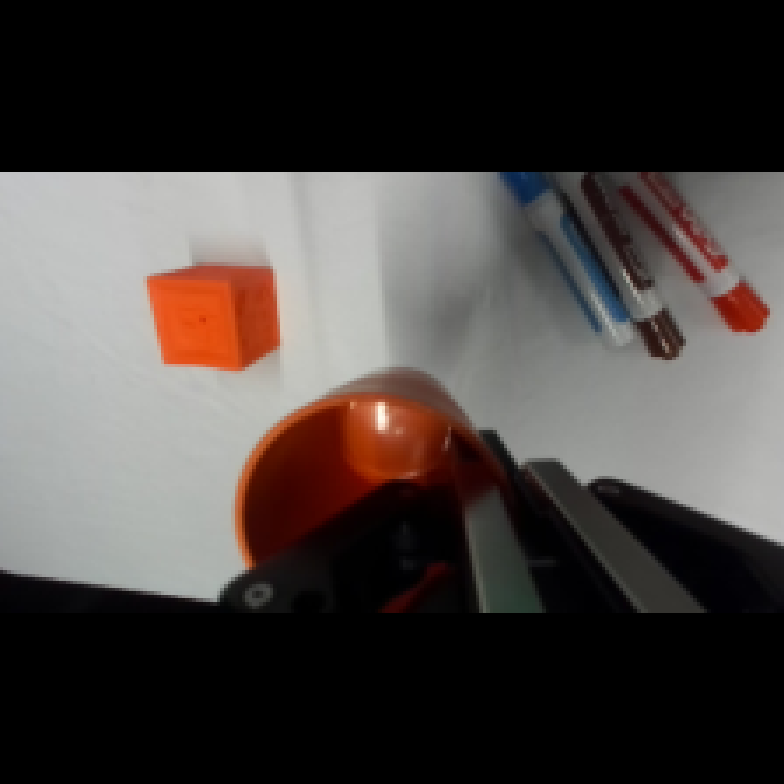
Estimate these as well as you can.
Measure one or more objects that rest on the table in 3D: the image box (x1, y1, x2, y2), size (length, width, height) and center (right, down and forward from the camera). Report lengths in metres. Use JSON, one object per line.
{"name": "orange cube", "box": [147, 266, 280, 371], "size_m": [0.058, 0.057, 0.052], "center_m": [-0.110, -0.052, 0.278]}

